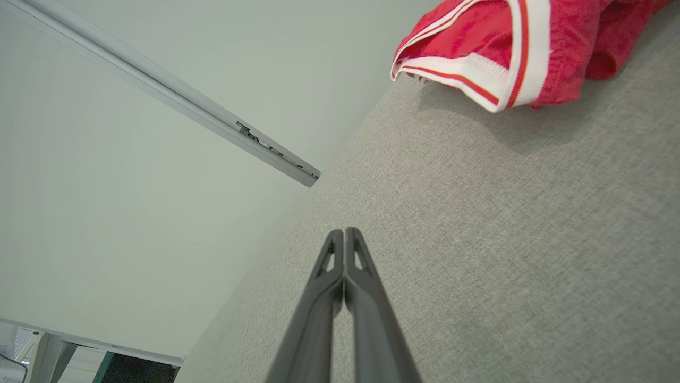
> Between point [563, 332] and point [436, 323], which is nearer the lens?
Point [563, 332]
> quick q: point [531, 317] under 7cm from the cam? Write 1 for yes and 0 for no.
0
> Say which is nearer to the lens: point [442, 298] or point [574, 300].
Point [574, 300]
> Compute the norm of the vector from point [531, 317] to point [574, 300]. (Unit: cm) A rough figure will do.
About 2cm
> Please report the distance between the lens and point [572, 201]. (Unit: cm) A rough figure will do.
About 14cm
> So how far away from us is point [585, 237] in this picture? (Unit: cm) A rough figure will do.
About 12cm
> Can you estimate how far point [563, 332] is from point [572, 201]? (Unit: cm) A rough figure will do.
About 7cm
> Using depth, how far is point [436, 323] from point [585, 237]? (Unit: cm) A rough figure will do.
About 9cm
